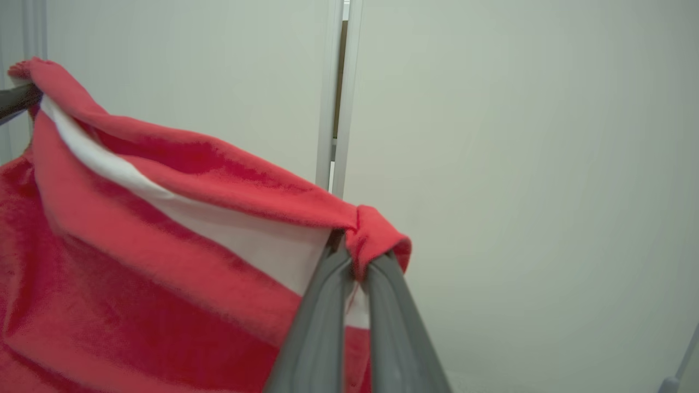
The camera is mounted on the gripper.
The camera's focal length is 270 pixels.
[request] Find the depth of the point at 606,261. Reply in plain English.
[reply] It's roughly 25.1 in from the lens.
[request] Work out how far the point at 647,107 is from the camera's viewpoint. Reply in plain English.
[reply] Its depth is about 22.5 in.
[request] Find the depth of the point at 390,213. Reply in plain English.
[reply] It's roughly 28.2 in from the lens.
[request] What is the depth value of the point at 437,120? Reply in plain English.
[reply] Looks like 26.1 in.
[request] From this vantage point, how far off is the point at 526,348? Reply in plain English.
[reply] Maybe 27.6 in.
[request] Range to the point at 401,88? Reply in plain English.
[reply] Roughly 26.3 in.
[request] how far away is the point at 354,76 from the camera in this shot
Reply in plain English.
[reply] I'd say 27.0 in.
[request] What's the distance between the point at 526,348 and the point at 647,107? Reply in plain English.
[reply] About 25.7 in, straight-line.
